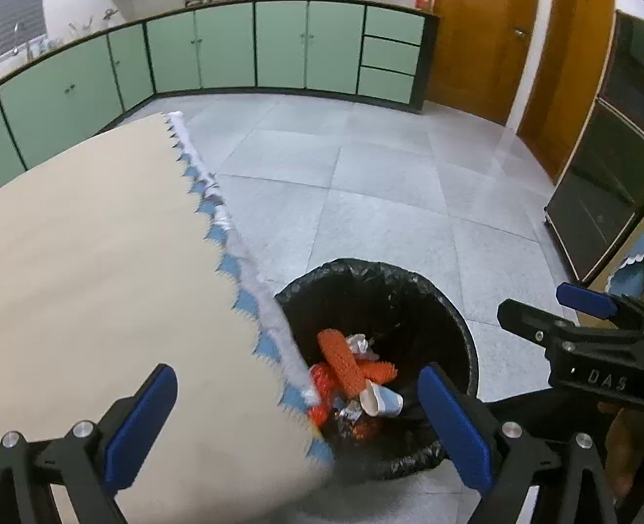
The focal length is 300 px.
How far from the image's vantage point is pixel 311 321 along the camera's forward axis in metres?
0.504

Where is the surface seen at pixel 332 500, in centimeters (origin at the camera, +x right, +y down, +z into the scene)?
(3.4, 48.4, 47.3)

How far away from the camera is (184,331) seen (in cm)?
17.3

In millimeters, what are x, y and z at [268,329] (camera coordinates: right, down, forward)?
(-33, 41, 180)

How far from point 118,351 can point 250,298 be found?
98 millimetres

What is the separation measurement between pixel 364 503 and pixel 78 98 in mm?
2332

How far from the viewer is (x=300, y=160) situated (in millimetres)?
1280

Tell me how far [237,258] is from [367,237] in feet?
2.624

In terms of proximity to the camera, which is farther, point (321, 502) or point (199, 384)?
point (321, 502)

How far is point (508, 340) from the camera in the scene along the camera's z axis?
76.3 cm

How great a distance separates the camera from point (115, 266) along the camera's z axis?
20.1 cm

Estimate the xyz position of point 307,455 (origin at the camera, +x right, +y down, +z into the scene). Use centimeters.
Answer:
(-0.6, 10.4, 13.8)

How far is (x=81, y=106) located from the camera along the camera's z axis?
1235 millimetres

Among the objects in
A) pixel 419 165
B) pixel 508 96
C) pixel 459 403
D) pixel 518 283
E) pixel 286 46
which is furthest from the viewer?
pixel 508 96

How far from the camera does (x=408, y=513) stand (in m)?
0.453

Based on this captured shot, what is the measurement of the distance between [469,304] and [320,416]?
60.6cm

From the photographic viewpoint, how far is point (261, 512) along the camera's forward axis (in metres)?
0.116

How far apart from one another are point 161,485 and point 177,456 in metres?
0.020

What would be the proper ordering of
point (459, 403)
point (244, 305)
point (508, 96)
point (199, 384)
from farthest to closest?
point (508, 96), point (244, 305), point (199, 384), point (459, 403)

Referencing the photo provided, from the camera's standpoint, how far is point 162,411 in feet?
0.298

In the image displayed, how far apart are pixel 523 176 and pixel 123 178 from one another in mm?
1992

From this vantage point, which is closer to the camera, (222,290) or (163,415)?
(163,415)

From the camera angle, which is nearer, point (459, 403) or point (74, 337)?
point (459, 403)
